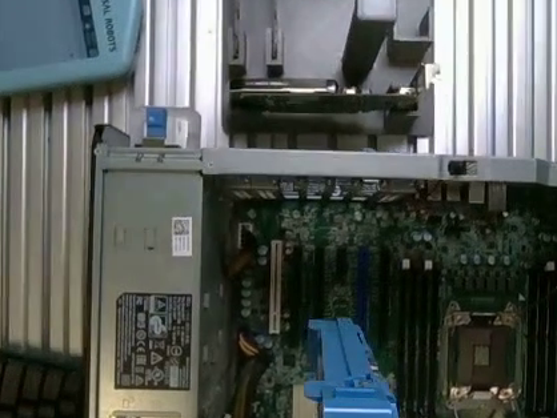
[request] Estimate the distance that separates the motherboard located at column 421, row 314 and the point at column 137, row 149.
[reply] ~29.5 centimetres
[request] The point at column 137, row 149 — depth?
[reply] ~35.4 centimetres
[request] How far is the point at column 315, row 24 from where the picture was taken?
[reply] ~51.9 centimetres
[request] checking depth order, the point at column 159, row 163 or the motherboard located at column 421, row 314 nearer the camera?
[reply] the point at column 159, row 163
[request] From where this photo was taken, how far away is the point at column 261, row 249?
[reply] ~48.8 centimetres
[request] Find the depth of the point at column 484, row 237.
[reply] ~48.5 centimetres
